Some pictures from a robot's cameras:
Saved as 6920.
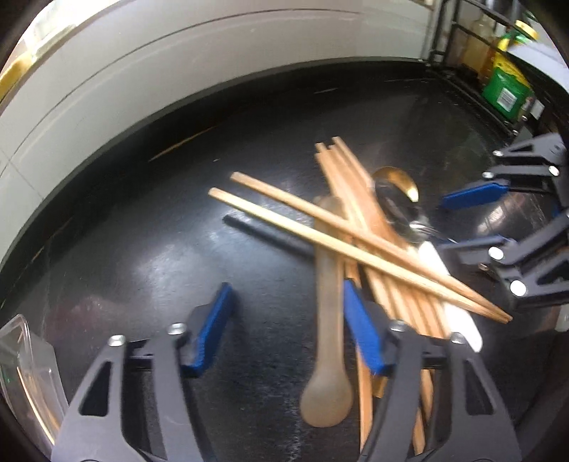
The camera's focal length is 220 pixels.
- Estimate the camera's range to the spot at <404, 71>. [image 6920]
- 0.263 m
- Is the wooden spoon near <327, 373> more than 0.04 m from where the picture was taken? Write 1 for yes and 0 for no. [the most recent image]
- 1
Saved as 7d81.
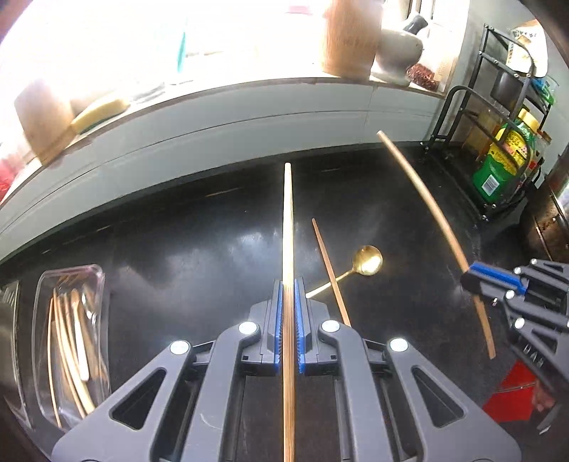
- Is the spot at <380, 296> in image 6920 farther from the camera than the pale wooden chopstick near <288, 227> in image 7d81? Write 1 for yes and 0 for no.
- 0
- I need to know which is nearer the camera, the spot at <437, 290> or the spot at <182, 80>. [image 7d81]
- the spot at <182, 80>
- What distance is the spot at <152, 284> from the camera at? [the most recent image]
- 0.256 m
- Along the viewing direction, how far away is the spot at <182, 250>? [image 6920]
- 0.137 m
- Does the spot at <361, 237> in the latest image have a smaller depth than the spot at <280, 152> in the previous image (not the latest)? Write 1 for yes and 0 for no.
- 0
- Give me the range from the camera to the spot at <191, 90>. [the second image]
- 0.225 m
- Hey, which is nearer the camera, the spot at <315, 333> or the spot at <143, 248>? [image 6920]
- the spot at <315, 333>
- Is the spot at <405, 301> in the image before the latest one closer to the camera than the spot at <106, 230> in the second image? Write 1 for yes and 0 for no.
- 1
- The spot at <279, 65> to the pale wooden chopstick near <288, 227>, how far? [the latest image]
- 0.292 m
